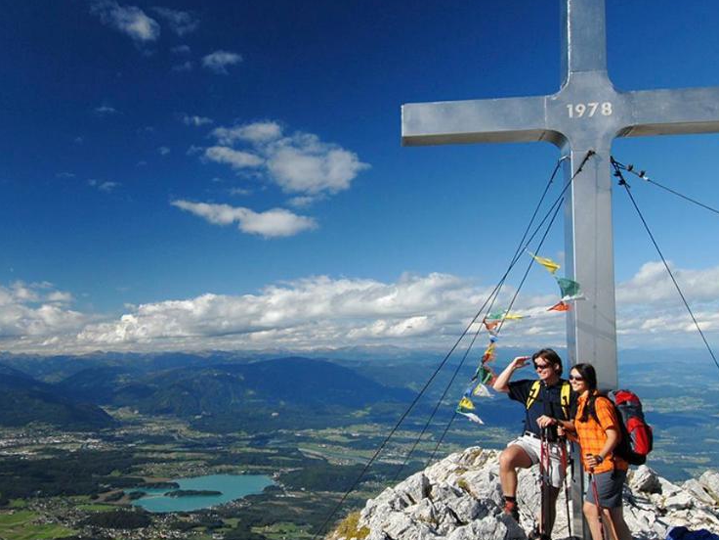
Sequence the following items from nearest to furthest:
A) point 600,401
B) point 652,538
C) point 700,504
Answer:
point 600,401, point 652,538, point 700,504

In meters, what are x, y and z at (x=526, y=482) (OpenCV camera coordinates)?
(3.00, 3.95, 11.24)

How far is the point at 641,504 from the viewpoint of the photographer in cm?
1207

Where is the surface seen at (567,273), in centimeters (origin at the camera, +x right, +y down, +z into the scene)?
(287, 5, 869)

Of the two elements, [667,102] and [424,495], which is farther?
[424,495]

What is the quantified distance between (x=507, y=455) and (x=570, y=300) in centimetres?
238

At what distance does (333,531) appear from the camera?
11265 millimetres

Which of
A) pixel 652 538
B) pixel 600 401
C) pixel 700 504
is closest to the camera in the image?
pixel 600 401

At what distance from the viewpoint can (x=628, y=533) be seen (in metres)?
8.02

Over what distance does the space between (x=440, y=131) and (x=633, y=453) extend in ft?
16.1

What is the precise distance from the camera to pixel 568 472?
338 inches

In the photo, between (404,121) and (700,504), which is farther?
(700,504)

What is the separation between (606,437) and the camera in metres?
7.75

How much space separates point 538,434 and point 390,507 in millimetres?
2963

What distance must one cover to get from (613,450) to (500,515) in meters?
1.79

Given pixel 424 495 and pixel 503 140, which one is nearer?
pixel 503 140

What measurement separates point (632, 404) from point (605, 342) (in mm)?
841

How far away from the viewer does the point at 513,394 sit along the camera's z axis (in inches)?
344

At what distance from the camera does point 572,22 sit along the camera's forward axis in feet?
28.5

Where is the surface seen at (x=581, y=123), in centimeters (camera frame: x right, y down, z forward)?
(302, -203, 858)

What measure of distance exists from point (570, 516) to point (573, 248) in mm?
3666

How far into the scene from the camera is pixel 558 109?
8604 mm

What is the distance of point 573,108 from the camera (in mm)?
8619
